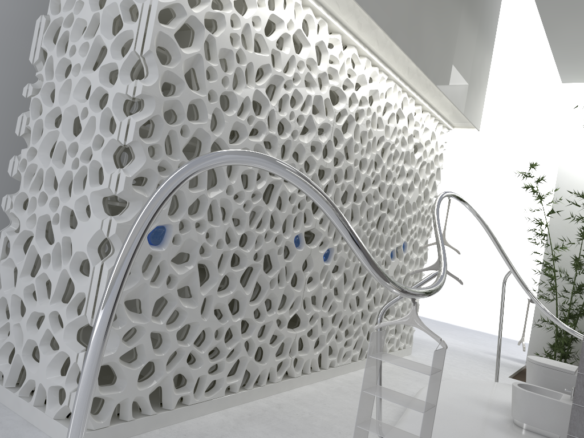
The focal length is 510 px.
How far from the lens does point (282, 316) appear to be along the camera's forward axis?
13.8ft

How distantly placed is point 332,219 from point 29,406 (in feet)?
7.32

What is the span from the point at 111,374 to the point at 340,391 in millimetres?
2053

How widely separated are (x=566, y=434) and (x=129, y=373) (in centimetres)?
324

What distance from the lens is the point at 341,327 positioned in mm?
5159

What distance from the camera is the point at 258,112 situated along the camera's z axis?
3.69 meters

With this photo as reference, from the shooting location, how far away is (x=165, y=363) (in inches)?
125

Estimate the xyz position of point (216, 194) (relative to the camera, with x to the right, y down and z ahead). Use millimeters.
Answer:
(-500, -164, 3348)

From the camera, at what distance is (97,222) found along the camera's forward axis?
2.83m

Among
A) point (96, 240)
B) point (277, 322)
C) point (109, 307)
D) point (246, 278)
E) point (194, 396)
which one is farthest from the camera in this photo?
point (277, 322)

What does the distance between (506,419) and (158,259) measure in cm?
317

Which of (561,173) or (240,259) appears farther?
(561,173)

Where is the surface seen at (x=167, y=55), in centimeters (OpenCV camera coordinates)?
(-74, -97, 298)

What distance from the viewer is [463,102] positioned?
603 centimetres

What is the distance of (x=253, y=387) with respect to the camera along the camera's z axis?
401 cm

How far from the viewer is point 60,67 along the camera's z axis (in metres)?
3.27

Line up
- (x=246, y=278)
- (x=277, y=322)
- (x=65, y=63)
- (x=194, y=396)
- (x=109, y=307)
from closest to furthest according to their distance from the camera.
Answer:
(x=109, y=307) < (x=65, y=63) < (x=194, y=396) < (x=246, y=278) < (x=277, y=322)

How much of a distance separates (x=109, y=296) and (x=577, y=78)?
691 cm

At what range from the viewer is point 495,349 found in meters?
8.54

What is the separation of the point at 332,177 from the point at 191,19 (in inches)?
77.8

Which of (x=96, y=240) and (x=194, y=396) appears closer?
(x=96, y=240)

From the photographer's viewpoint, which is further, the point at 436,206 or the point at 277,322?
the point at 436,206

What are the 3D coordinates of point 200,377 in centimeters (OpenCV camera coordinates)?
(-64, 110, 352)
